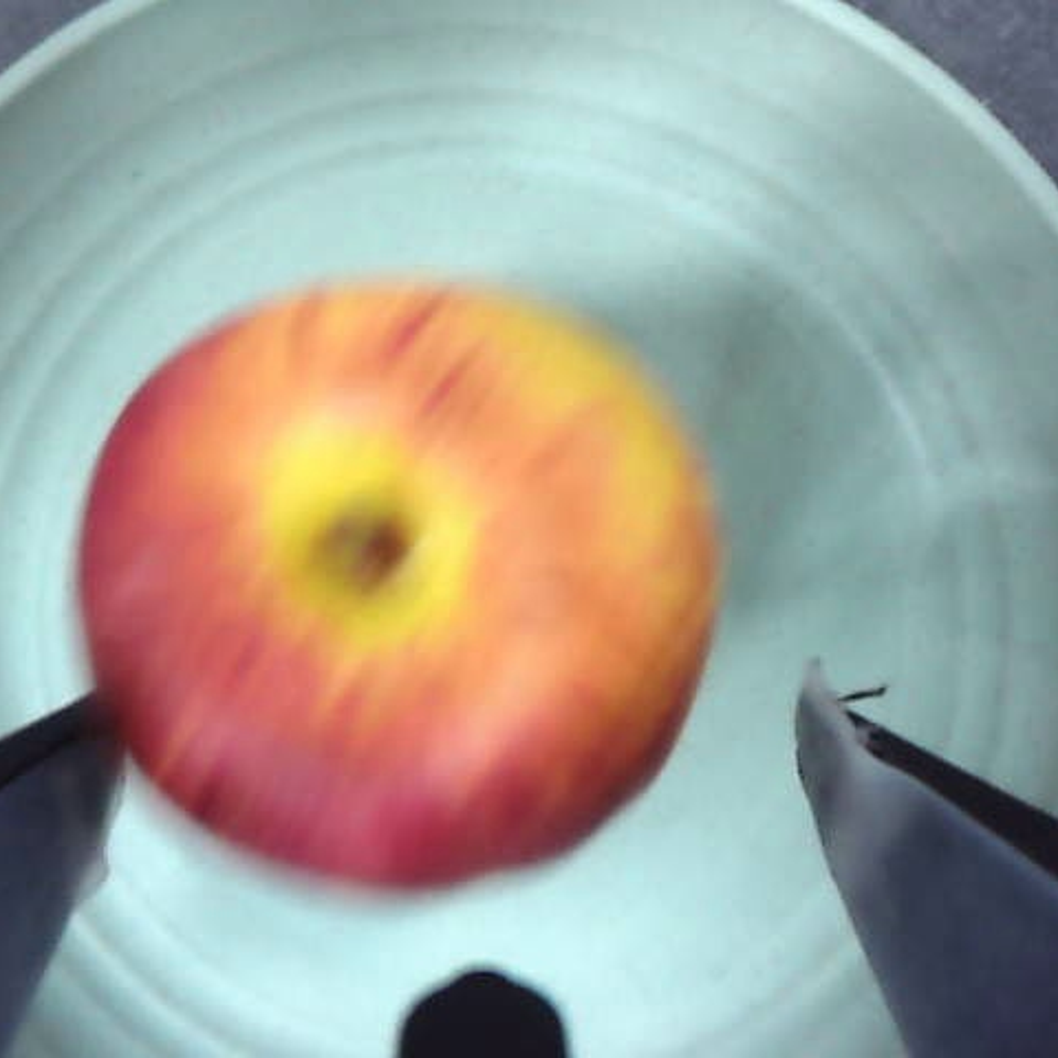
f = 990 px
<question>Does a 2.5 centimetres opening suffice to grasp the apple at (397, 563) across its width? (yes/no)</question>
<answer>no</answer>
<question>What's the z-distance of the apple at (397, 563) from the camera? I need it in centimetres. Number only.</question>
<answer>9.0</answer>
